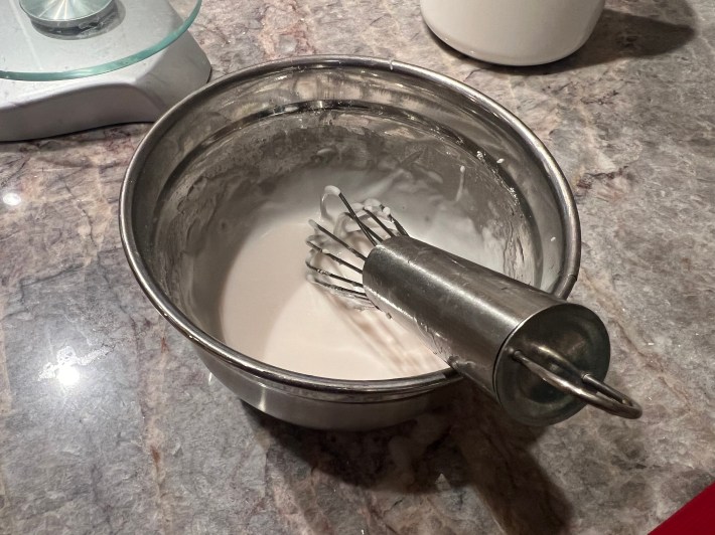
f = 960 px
Straight-line distance, the metal whisk at (469, 316) to the hanging loop on whisk at (585, 389): 0.046 meters.
